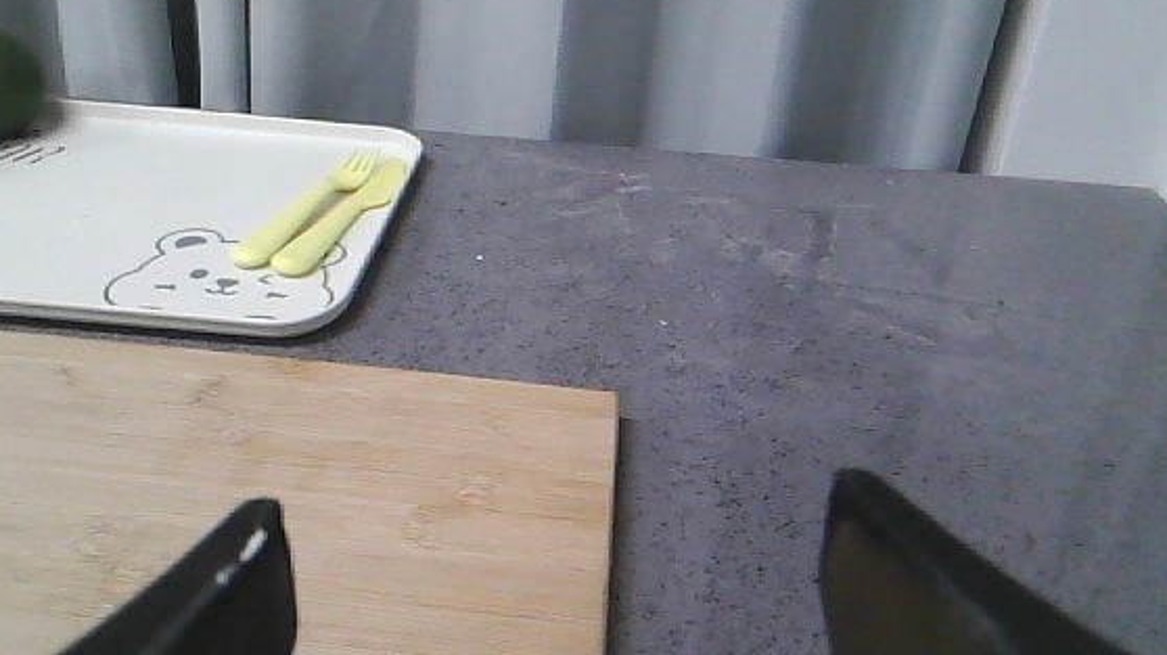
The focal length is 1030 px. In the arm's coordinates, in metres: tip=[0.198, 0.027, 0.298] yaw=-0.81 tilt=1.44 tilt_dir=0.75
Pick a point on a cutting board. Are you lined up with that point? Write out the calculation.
Cutting board: pixel (448, 501)
Spot straight below the gripper: below the image
Error right in the image ≈ -0.038 m
Error up in the image ≈ 0.213 m
Image right, in the arm's axes = (cos(yaw), sin(yaw)) = (cos(-0.81), sin(-0.81)) = (0.689, -0.724)
Image up, in the arm's axes = (-sin(yaw), cos(yaw)) = (0.724, 0.689)
Move = error right · image right + error up · image up = -0.038 · (0.689, -0.724) + 0.213 · (0.724, 0.689) = (0.128, 0.174) m
New position = tip + move = (0.198, 0.027) + (0.128, 0.174) = (0.326, 0.201) m
Length of the move = √(0.128² + 0.174²) = 0.216 m
Lined up (within 0.02 m)? 0.216 ≥ 0.02, so no
